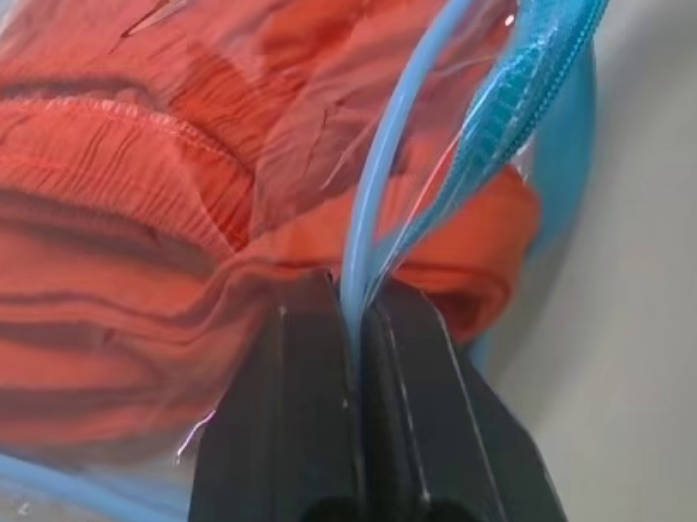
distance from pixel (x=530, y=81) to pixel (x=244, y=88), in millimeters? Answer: 62 mm.
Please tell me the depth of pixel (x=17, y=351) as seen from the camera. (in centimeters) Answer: 13.6 cm.
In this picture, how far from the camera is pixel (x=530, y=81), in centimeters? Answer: 9.8 cm.
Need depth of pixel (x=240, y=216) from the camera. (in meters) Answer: 0.123 m.
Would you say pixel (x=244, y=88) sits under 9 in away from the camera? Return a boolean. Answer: True
